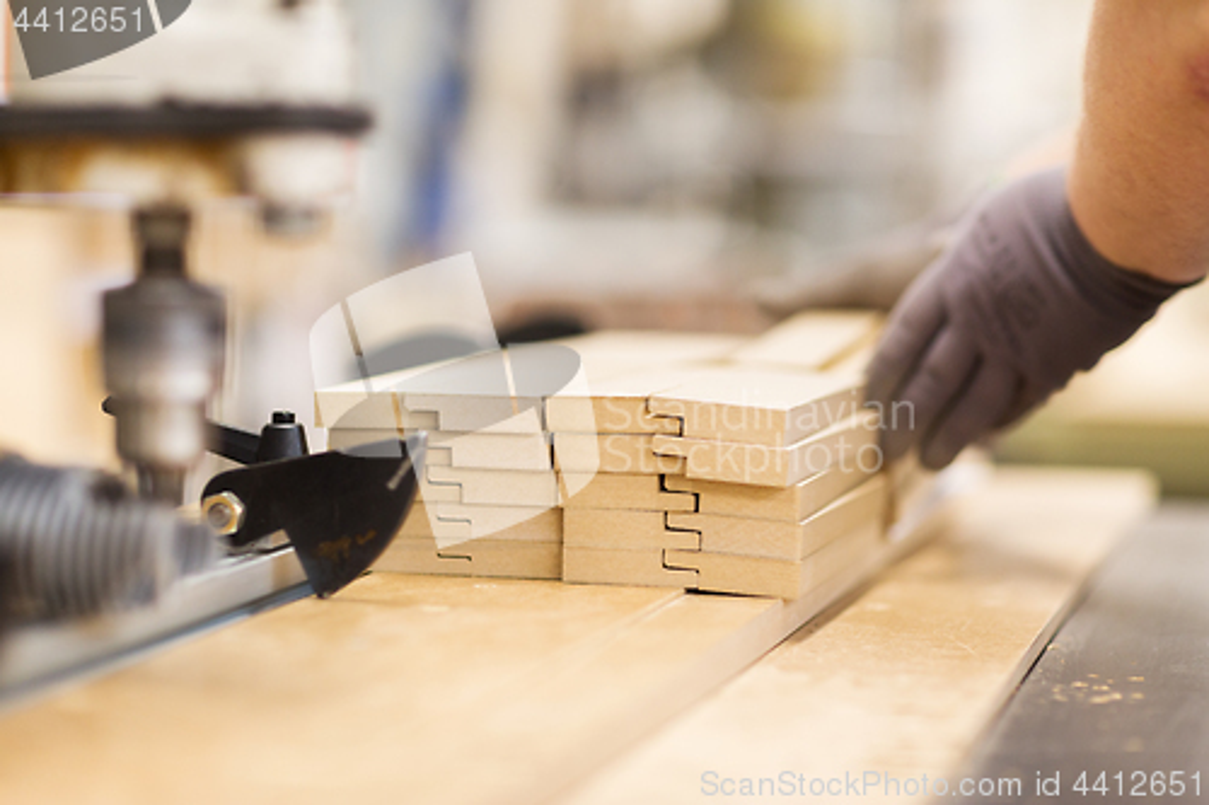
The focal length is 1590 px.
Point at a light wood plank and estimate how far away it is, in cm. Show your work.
Pixel: (900, 653)
Edges: (567, 803), (1152, 489)
Size in the image = sqrt((1152 - 567)^2 + (803 - 489)^2) = 664 px
True size: about 29.7 cm
Distance from the camera = focal length * true size / size in the image = 1590 * 29.7 / 664 = 71.1 cm
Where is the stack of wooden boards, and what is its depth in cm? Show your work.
Pixel: (646, 458)
Edges: (332, 443), (907, 472)
Size in the image = sqrt((907 - 332)^2 + (472 - 443)^2) = 576 px
True size: about 27.3 cm
Distance from the camera = focal length * true size / size in the image = 1590 * 27.3 / 576 = 75.4 cm
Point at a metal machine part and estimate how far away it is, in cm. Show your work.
Pixel: (163, 356)
Edges: (160, 499), (163, 209)
Size in the image = sqrt((163 - 160)^2 + (499 - 209)^2) = 290 px
True size: about 13.0 cm
Distance from the camera = focal length * true size / size in the image = 1590 * 13.0 / 290 = 71.3 cm
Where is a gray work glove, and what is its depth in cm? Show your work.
Pixel: (1002, 322)
Edges: (883, 436), (1089, 242)
Size in the image = sqrt((1089 - 883)^2 + (436 - 242)^2) = 283 px
True size: about 15.8 cm
Distance from the camera = focal length * true size / size in the image = 1590 * 15.8 / 283 = 88.8 cm
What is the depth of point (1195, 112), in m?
0.715
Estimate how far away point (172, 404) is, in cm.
71.0
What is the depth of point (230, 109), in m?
0.683
